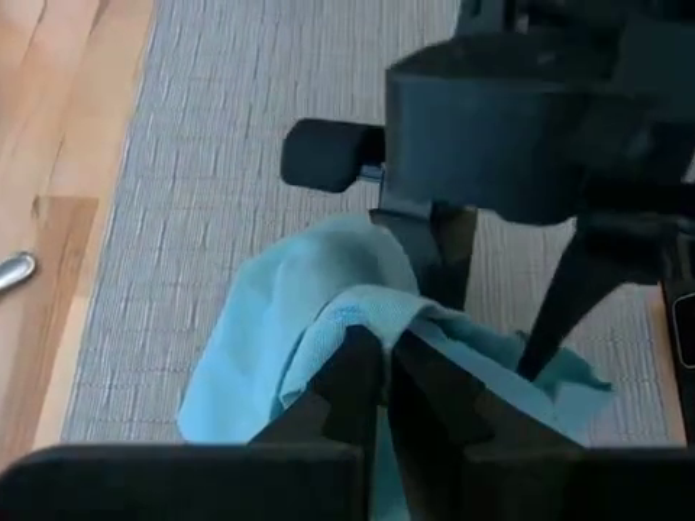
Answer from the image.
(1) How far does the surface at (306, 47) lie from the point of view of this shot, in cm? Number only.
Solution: 37.5
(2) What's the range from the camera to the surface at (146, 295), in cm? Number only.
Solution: 30.2
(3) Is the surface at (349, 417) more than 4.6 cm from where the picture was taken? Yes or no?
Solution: yes
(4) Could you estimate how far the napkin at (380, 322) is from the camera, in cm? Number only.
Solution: 10.1
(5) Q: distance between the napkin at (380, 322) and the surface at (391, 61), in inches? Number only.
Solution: 12.6
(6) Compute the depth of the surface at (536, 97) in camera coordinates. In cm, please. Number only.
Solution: 10.3
